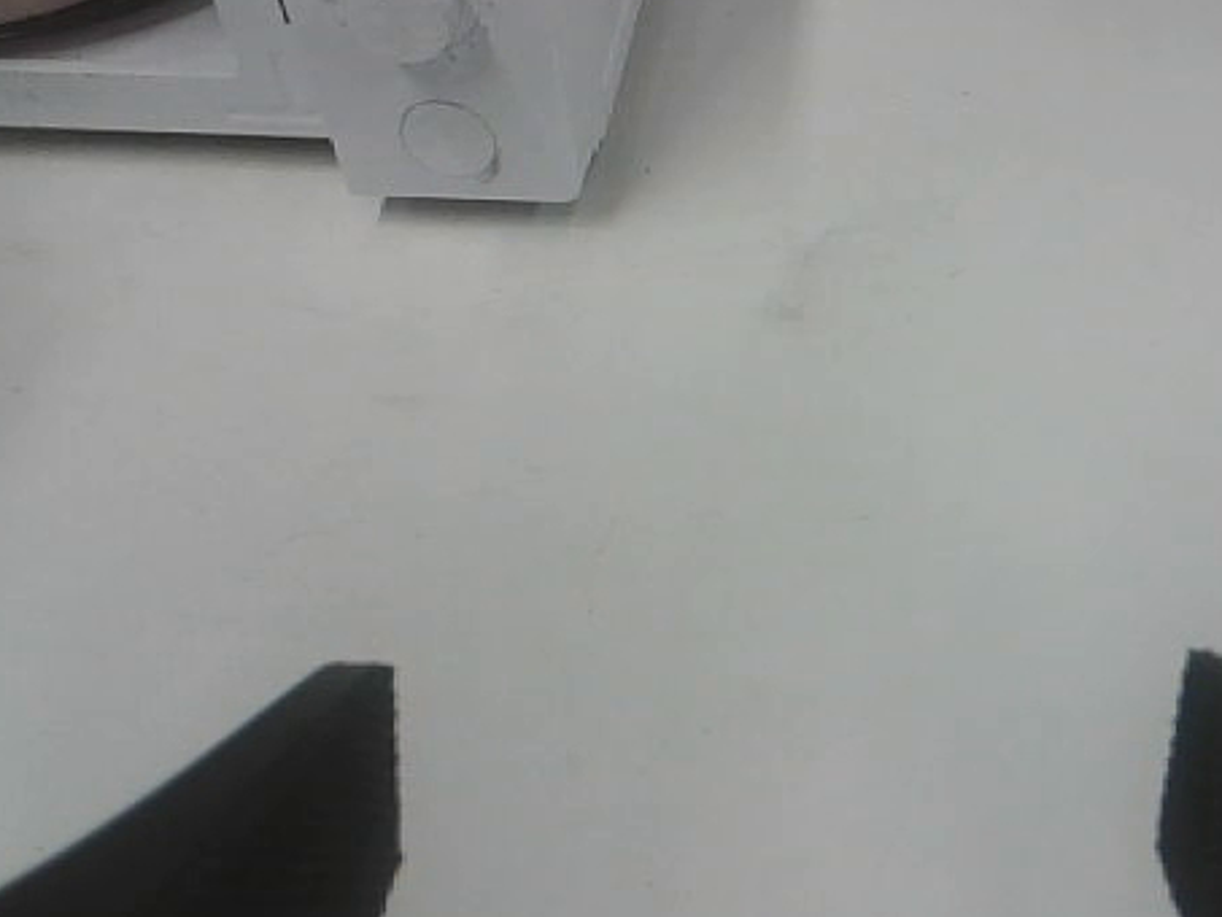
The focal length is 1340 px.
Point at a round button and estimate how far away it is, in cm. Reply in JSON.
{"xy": [449, 141], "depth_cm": 51.1}
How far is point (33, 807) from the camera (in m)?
0.39
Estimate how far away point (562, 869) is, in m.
0.37
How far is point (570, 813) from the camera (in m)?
0.38
